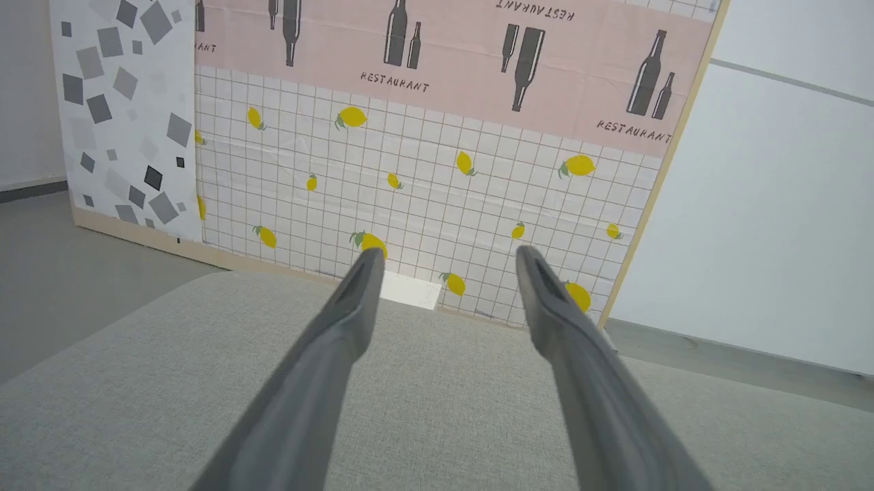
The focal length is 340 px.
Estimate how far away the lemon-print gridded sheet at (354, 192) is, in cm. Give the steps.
Actual span: about 126.9 cm
Endpoints: (197, 159), (627, 250)
Span in the image = sqrt((627 - 197)^2 + (250 - 159)^2) = 440 px
Distance from the camera = focal length * actual span / span in the image = 340 * 126.9 / 440 = 98.1 cm
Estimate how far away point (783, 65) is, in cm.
85.2
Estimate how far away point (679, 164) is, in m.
0.964
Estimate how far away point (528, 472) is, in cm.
26.0
